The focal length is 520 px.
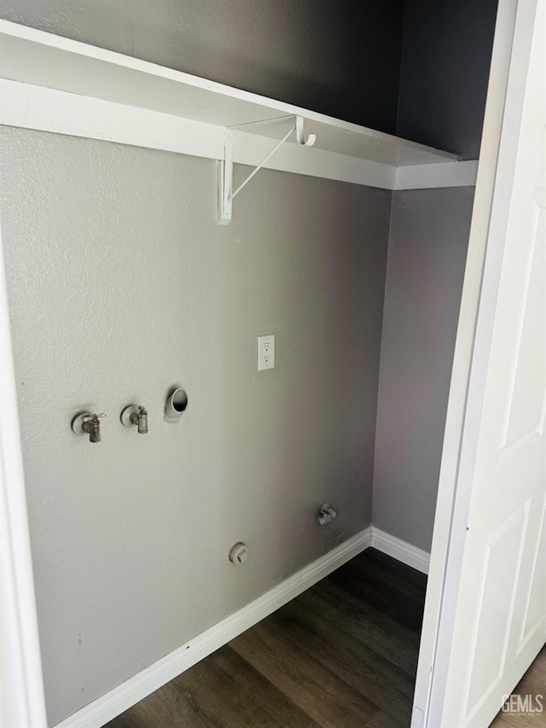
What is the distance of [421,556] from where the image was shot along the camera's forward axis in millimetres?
2340

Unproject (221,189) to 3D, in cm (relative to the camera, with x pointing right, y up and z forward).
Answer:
(-15, 51, 152)

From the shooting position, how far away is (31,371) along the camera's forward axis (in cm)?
125

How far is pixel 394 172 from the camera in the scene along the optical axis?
2119 mm

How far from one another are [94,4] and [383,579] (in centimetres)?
225

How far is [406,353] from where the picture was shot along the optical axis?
7.30ft

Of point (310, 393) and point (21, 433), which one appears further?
point (310, 393)

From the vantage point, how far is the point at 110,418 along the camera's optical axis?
1424 millimetres

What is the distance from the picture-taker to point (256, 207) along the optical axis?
1.65 meters

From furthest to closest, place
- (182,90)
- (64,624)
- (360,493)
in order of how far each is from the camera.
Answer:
(360,493) > (64,624) > (182,90)

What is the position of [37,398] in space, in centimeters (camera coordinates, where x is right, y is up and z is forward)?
(-58, -8, 127)

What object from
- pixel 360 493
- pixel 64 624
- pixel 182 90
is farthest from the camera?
pixel 360 493

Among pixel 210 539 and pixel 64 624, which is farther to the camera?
pixel 210 539

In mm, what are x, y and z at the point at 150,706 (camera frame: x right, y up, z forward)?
(-387, -1080, 1647)

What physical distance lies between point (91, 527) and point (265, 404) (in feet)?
2.29

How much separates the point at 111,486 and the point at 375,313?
1.31 m

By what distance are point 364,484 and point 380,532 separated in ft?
0.88

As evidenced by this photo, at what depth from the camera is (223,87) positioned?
1.12 metres

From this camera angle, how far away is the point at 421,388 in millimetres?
2201

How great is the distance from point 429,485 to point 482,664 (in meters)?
0.89

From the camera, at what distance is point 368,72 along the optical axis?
1933 mm

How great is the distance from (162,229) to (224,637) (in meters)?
1.45

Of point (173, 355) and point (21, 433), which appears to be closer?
point (21, 433)
